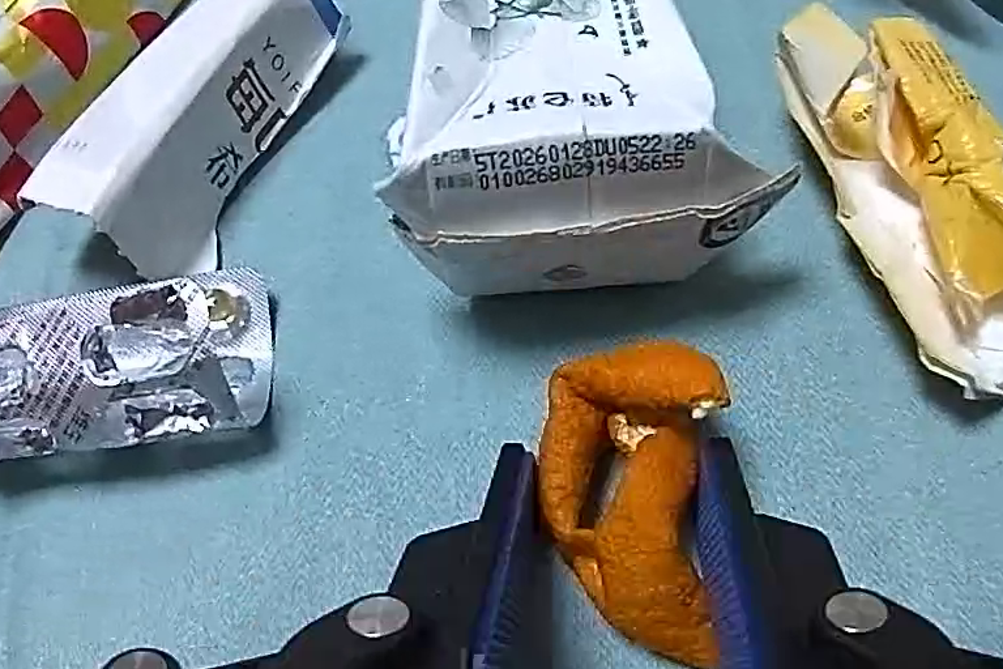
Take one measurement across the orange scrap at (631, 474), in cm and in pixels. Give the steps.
Physical size ~ 4.5 cm
Endpoints: (623, 633), (639, 342)
Apparent size = sqrt((639 - 623)**2 + (633 - 342)**2) = 291 px
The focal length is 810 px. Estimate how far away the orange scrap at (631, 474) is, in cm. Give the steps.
Distance = focal length * physical size / apparent size = 810 * 4.5 / 291 = 12.5 cm
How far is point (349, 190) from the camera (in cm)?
16.7
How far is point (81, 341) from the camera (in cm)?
11.3
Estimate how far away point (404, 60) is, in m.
0.192
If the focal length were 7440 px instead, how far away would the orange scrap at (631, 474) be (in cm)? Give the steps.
Distance = focal length * physical size / apparent size = 7440 * 4.5 / 291 = 115.1 cm
